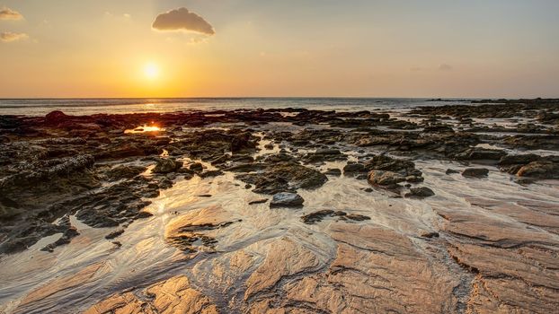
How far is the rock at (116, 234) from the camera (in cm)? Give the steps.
Opposite edges: (105, 238), (124, 229)
Real span ≈ 37.8 cm
Span in the image = √((124 - 105)² + (238 - 229)²) = 21 px
Focal length ≈ 310 px
Depth = focal length × real span / span in the image = 310 × 37.8 / 21 = 558.0 cm
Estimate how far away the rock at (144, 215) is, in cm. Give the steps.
Opposite edges: (137, 215), (153, 215)
Real span ≈ 34.9 cm
Span in the image = 153 - 137 = 16 px
Depth = focal length × real span / span in the image = 310 × 34.9 / 16 = 676.2 cm
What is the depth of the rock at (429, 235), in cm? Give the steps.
Opposite edges: (420, 235), (439, 234)
Real span ≈ 32.8 cm
Span in the image = √((439 - 420)² + (235 - 234)²) = 19 px
Depth = focal length × real span / span in the image = 310 × 32.8 / 19 = 535.2 cm
